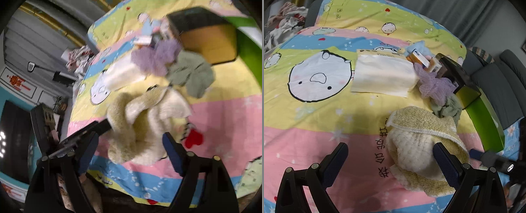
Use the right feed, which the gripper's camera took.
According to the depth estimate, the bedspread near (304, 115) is 12 centimeters from the camera.
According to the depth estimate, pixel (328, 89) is 17 centimeters from the camera.
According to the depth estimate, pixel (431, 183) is 9 centimeters from the camera.
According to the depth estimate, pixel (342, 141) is 13 centimeters from the camera.
